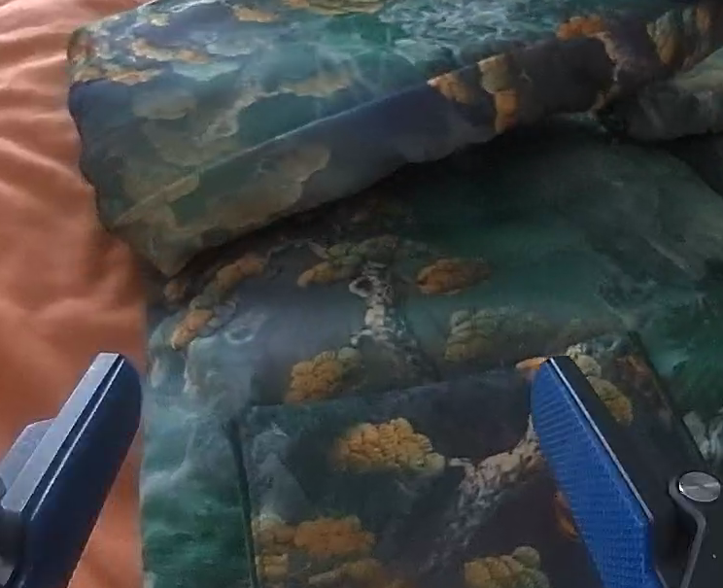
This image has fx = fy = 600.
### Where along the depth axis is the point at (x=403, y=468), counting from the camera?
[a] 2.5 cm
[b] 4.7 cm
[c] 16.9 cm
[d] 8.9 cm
c

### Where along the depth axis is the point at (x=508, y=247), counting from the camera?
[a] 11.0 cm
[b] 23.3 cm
b

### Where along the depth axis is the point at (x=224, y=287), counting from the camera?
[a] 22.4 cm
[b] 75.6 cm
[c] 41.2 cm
a

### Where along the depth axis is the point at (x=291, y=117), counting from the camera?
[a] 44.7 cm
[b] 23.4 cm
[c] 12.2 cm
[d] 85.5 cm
b

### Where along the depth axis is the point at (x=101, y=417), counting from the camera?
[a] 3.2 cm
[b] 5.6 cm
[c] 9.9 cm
c

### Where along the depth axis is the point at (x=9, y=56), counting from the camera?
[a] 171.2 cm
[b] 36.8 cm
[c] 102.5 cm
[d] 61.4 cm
b

